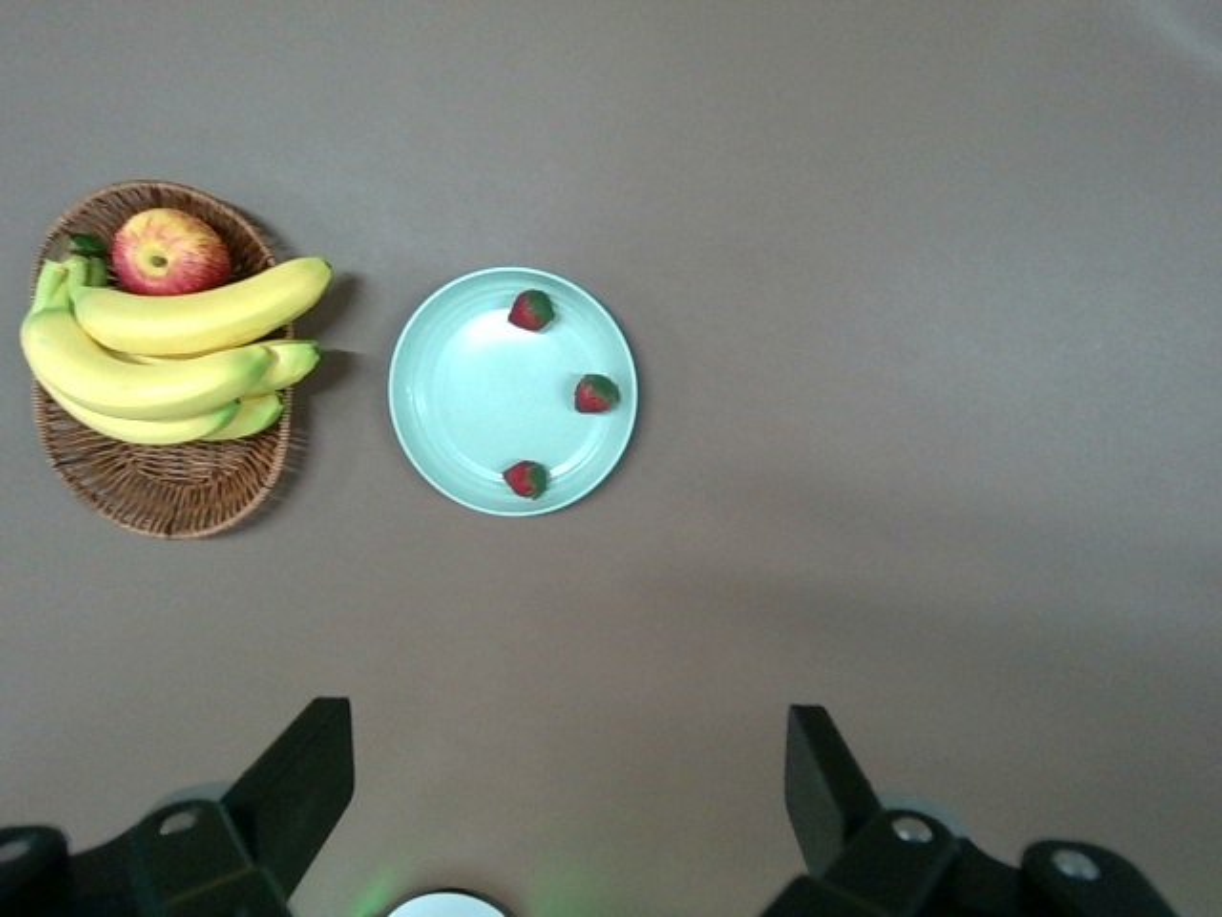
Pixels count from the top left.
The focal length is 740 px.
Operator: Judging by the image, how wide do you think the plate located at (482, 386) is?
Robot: approx. 19.9 centimeters
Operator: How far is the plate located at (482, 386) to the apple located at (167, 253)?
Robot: approx. 24.5 centimeters
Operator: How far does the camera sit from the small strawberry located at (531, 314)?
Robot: approx. 57.7 centimeters
